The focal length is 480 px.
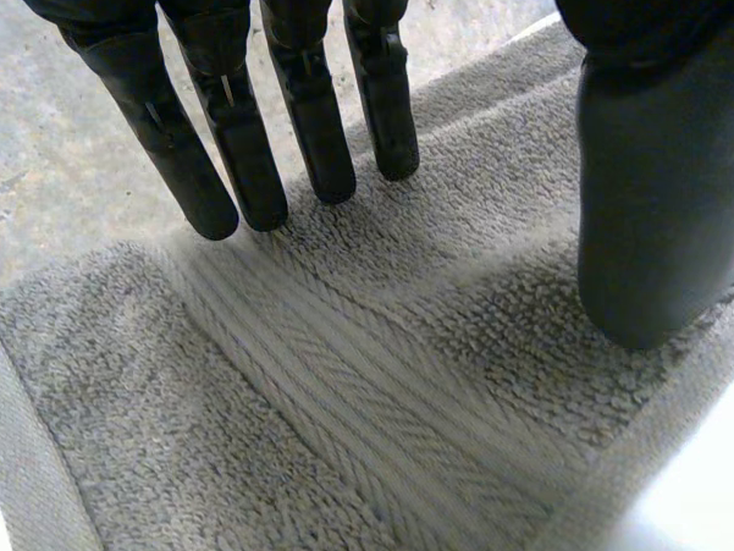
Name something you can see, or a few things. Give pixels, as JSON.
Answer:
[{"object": "towel", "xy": [321, 391]}]

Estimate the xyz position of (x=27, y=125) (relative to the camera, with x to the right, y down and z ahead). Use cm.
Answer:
(-29.8, -13.2, 41.9)

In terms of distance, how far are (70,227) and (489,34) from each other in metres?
0.646

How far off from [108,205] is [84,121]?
79 millimetres

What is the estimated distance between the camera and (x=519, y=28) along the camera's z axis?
783 millimetres

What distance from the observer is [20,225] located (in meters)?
0.420

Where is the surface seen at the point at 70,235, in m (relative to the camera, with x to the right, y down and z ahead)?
(-0.274, -0.037, 0.441)

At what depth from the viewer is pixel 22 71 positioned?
1.363 feet

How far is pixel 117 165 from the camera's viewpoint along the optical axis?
18.16 inches

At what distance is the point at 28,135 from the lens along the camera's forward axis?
420mm

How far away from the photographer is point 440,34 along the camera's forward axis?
2.254 ft

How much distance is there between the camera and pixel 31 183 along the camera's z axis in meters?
0.423

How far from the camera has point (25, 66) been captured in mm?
416

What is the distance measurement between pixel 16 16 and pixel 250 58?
0.689 ft

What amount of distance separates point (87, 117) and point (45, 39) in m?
0.071
